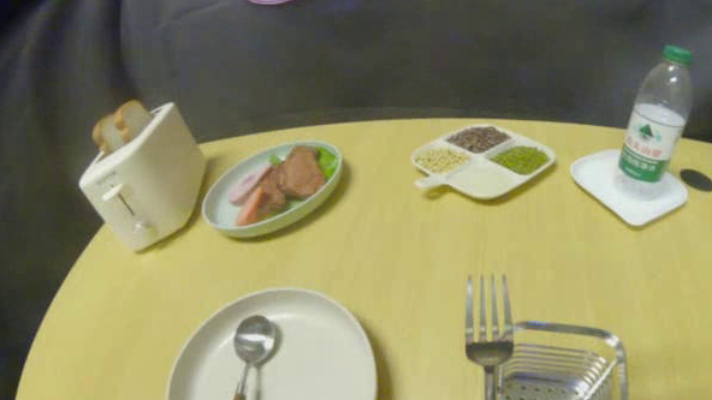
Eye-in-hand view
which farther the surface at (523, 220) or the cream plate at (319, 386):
surface at (523, 220)
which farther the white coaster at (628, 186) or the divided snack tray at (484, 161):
divided snack tray
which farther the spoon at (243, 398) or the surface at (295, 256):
surface at (295, 256)
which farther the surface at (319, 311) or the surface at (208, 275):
surface at (208, 275)
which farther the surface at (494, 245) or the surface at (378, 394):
surface at (494, 245)
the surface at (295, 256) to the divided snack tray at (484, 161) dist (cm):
27.3
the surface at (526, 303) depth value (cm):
31.6
